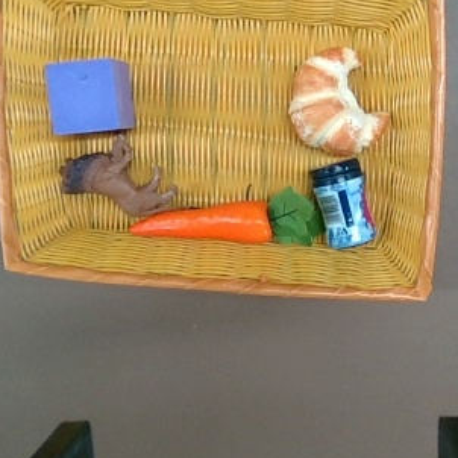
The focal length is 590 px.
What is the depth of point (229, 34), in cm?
56.6
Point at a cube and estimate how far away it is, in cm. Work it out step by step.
Location: (88, 90)
Edges: (49, 99), (131, 92)
Apparent span = sqrt((131 - 49)**2 + (99 - 92)**2) = 82 px
True span ~ 7.1 cm
Depth = focal length * true span / apparent span = 590 * 7.1 / 82 = 51.1 cm
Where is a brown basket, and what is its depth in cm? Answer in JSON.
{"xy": [214, 35], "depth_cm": 56.7}
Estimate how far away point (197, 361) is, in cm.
61.6
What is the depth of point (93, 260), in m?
0.55
